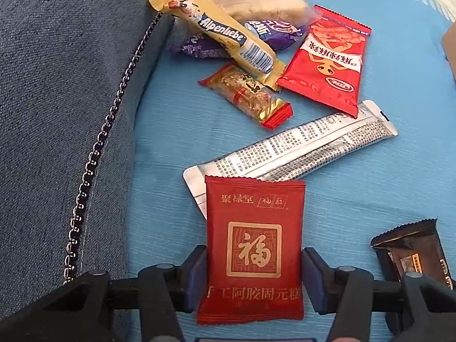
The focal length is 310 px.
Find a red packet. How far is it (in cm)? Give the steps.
Location: (254, 217)
Edges: (249, 321), (257, 179)
Size in pixels = √((257 - 249)² + (321 - 179)²) = 142 px
Actual size ≈ 7.2 cm
Depth = focal length × actual size / size in pixels = 310 × 7.2 / 142 = 15.7 cm
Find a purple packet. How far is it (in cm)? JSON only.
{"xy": [279, 35], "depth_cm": 23.5}
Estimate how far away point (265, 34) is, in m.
0.233
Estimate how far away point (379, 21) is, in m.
0.307
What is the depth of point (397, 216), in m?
0.198
